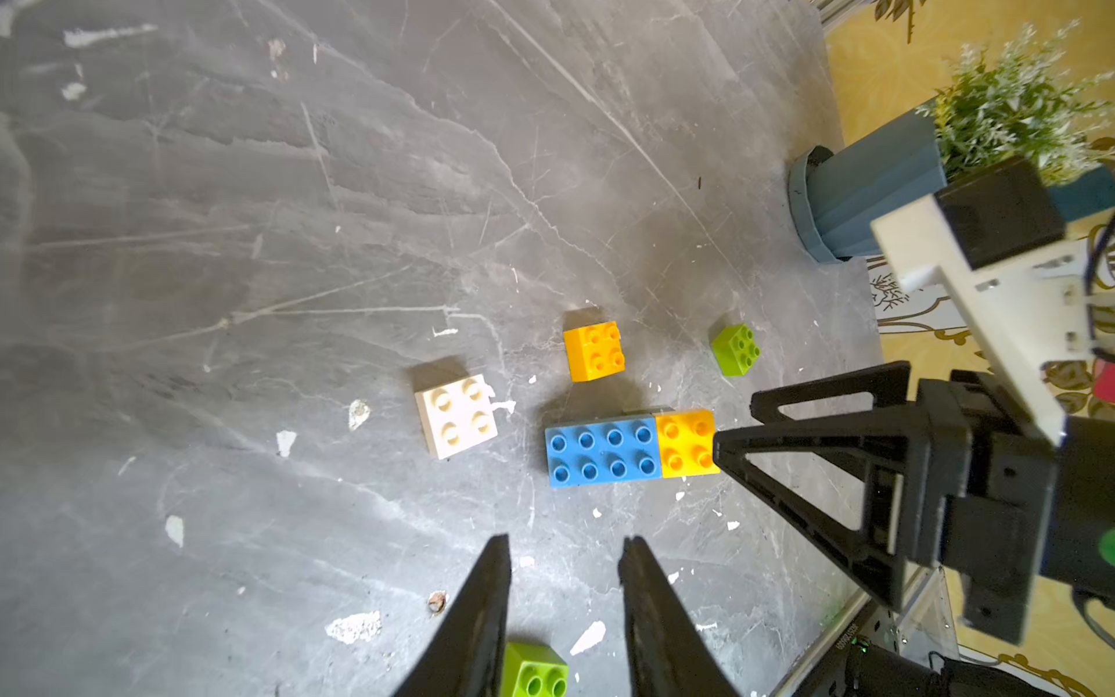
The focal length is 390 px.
Question: Would the lime green brick at (737, 352) need a longer hook than the blue brick at (605, 451) to pull it in to the camera?
Answer: yes

Question: A time-of-flight sensor at the camera times light round trips. Which gives the longer round trip: the lime green brick at (737, 352) or the blue brick at (605, 451)?
Answer: the lime green brick

